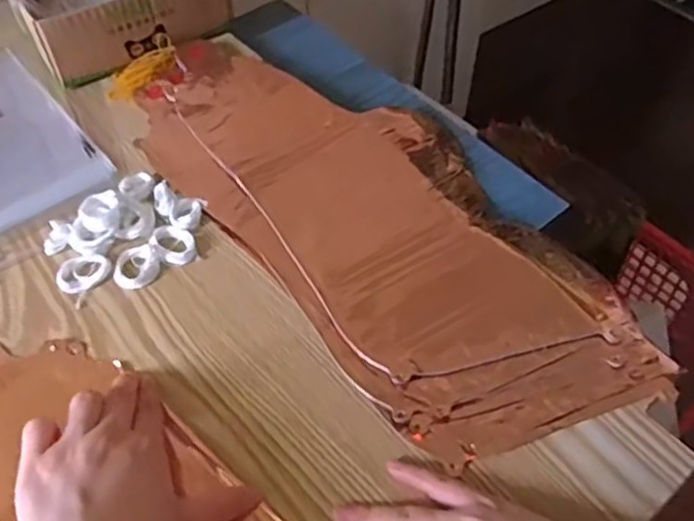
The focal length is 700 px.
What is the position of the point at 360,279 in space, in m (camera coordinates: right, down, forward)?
(0.010, 0.014, 0.519)

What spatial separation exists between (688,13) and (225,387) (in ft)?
7.153

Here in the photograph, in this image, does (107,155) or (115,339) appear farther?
(107,155)

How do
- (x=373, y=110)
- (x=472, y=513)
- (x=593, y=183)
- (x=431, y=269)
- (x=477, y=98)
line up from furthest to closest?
(x=477, y=98) > (x=593, y=183) > (x=373, y=110) > (x=431, y=269) > (x=472, y=513)

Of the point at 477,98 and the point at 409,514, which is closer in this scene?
the point at 409,514

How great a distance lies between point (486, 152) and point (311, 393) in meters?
0.289

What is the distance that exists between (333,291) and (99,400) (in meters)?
0.178

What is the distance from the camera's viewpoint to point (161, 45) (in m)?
0.661

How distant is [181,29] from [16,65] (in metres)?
0.159

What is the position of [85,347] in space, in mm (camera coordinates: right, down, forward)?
(-181, 60, 486)

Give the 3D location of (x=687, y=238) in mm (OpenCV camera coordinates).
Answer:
(1242, -82, 2561)

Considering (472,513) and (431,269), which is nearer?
(472,513)

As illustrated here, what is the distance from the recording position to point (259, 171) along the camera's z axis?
579mm

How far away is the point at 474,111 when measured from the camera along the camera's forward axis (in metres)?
1.591

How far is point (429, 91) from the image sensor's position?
1398 millimetres

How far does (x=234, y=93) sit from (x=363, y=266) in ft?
0.714

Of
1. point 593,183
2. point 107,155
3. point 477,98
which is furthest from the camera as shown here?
point 477,98

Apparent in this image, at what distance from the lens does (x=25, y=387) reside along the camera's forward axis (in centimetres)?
46.7

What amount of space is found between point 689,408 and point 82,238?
0.755 metres

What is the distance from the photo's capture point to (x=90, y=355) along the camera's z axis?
0.481 meters

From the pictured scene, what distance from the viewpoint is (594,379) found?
470mm

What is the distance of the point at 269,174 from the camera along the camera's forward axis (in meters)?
0.577

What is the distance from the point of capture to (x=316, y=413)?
458mm
